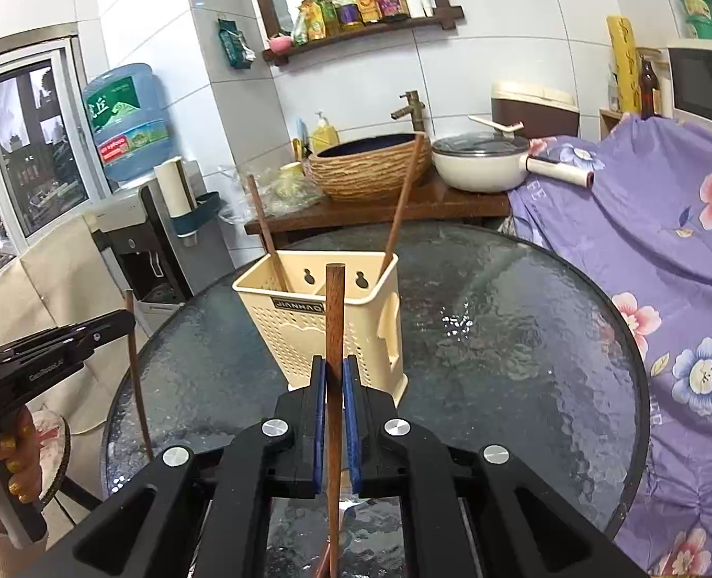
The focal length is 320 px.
Operator: depth of the spot at pixel column 390, row 134
Robot: 114.4 cm
Operator: How far back from the lens is the spot at pixel column 272, row 129?
Robot: 113.2 cm
Operator: Depth to the spot at pixel column 85, row 254, please.
Robot: 83.8 cm
Operator: how far behind the spot at pixel column 556, row 115, depth-wise, is the spot at pixel column 319, row 91?
Robot: 37.1 cm
